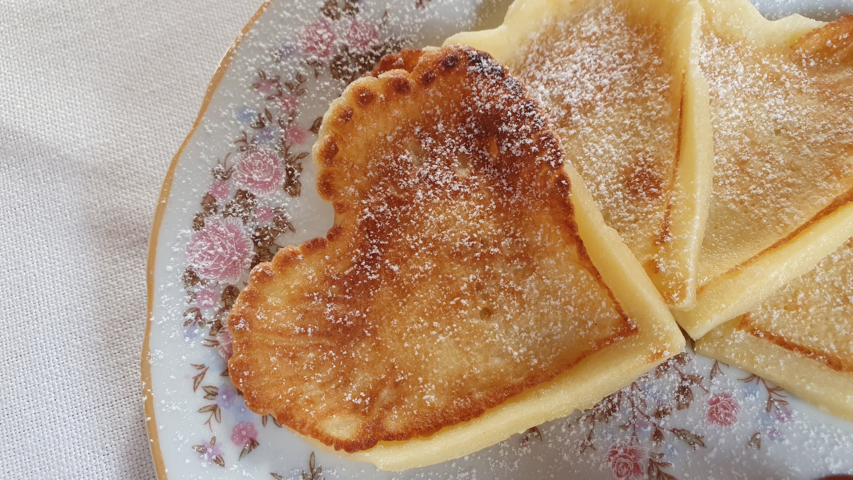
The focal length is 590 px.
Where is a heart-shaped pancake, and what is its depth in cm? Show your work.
Position in the image: (433, 268)
Endpoints: (293, 429), (549, 131)
Apparent span = √((549 - 293)² + (429 - 131)²) = 393 px
Real span ≈ 8.5 cm
Distance from the camera = focal length × real span / apparent span = 590 × 8.5 / 393 = 12.8 cm
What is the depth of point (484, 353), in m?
0.126
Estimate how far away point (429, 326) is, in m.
0.127
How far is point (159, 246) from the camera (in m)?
0.138
